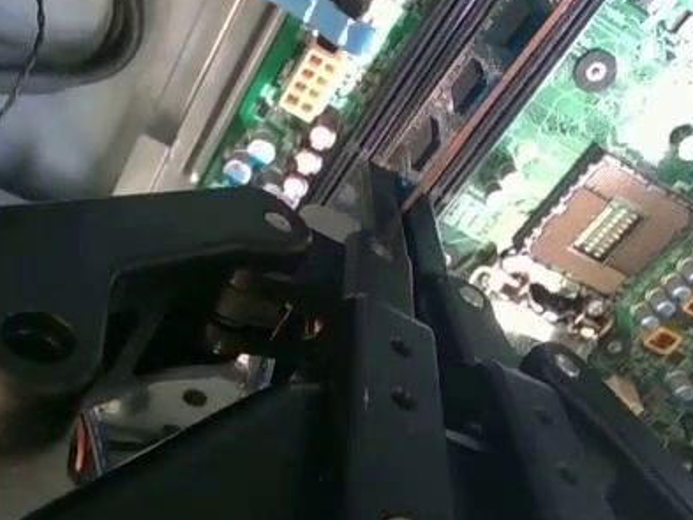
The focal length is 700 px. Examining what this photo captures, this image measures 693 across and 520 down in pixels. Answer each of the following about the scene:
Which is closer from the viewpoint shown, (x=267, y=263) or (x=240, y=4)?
(x=267, y=263)

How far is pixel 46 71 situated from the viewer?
19.8cm

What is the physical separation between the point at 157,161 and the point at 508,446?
0.527 ft

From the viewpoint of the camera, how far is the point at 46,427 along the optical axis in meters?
0.069

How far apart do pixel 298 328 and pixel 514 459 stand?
42 millimetres

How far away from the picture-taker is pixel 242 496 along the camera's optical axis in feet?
0.229

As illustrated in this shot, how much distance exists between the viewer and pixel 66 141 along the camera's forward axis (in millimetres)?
222

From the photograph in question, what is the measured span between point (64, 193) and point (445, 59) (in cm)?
13.4

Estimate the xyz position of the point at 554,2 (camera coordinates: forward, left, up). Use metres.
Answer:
(0.174, -0.053, 0.066)

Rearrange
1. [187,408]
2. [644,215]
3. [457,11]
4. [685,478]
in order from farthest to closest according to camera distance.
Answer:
[187,408] > [644,215] > [457,11] > [685,478]

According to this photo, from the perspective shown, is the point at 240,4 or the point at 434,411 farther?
the point at 240,4

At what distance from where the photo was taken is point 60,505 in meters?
0.062

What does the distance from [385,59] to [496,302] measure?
92 millimetres

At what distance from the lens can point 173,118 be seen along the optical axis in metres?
0.216

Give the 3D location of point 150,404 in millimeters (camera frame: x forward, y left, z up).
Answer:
(290, 80, -59)

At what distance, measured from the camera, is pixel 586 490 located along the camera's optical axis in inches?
3.14

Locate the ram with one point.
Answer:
(491, 60)

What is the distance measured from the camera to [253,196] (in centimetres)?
11.4
